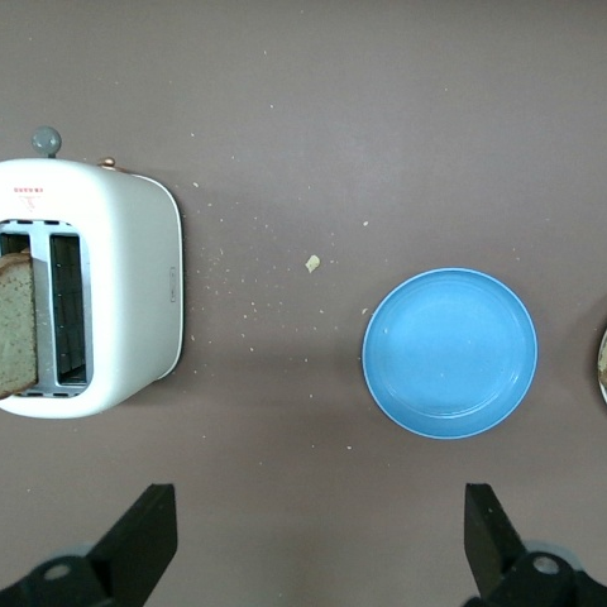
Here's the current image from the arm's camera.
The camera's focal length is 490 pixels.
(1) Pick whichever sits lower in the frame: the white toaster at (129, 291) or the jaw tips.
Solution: the jaw tips
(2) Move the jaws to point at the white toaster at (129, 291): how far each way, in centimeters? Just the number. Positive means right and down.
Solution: -18.5, -5.4
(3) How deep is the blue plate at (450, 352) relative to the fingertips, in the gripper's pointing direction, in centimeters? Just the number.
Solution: 40.7
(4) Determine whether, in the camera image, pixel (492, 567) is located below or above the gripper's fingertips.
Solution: below
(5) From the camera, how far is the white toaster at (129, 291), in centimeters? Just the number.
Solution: 42.5
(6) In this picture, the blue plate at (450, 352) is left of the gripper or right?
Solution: right
